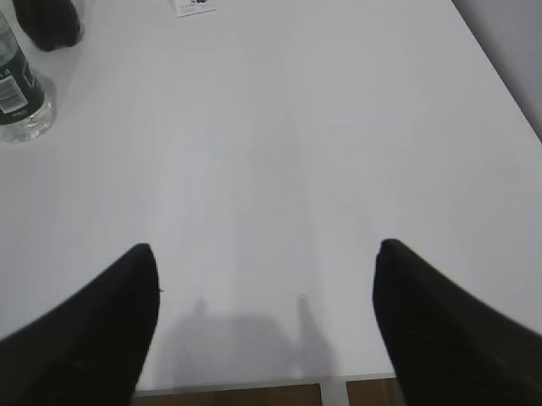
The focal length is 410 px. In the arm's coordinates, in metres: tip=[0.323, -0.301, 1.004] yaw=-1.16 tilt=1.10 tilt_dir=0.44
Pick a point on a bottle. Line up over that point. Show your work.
Bottle: pixel (27, 113)
Where the gripper would land: (284, 402)
Error right in the picture ≈ -0.201 m
Error up in the picture ≈ 0.212 m
Picture right, in the arm's axes = (cos(yaw), sin(yaw)) = (cos(-1.16), sin(-1.16)) = (0.399, -0.917)
Picture up, in the arm's axes = (-sin(yaw), cos(yaw)) = (0.917, 0.399)
Move = error right * picture right + error up * picture up = -0.201 * (0.399, -0.917) + 0.212 * (0.917, 0.399) = (0.114, 0.269) m
Target = tip + move = (0.323, -0.301) + (0.114, 0.269) = (0.437, -0.032) m
Distance to move = sqrt(0.114^2 + 0.269^2) = 0.292 m
Lined up before moving (within 0.02 m)? 0.292 >= 0.02, so no
